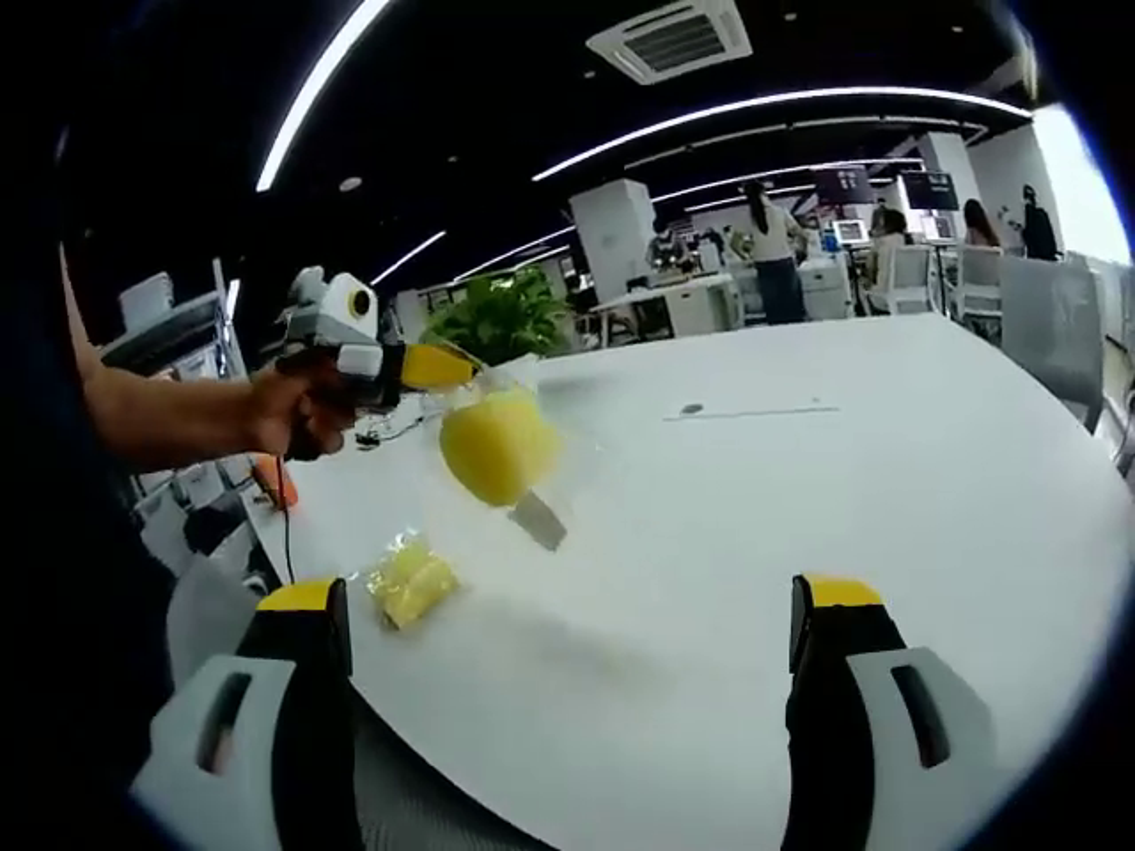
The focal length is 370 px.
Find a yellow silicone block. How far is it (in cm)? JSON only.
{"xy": [499, 442], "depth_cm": 23.4}
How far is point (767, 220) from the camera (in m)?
2.105
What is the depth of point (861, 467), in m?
0.320
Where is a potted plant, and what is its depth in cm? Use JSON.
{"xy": [506, 320], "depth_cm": 80.2}
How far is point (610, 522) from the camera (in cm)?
40.0
